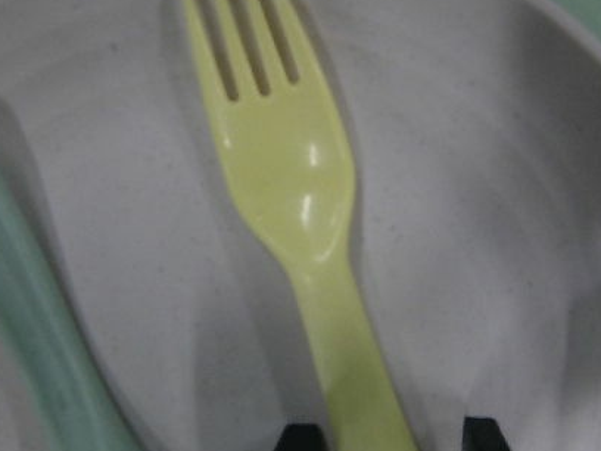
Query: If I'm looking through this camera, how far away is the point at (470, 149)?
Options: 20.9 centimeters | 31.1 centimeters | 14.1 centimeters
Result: 14.1 centimeters
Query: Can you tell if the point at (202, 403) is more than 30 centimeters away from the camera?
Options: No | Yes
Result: No
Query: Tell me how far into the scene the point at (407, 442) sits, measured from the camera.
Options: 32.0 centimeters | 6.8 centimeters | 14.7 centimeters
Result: 14.7 centimeters
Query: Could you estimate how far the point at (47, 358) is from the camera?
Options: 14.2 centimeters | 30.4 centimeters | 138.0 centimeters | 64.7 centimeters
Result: 14.2 centimeters
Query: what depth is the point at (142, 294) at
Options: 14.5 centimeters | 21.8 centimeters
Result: 14.5 centimeters
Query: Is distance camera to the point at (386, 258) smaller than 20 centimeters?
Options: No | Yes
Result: Yes
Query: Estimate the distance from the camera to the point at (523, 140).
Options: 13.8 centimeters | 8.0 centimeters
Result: 13.8 centimeters
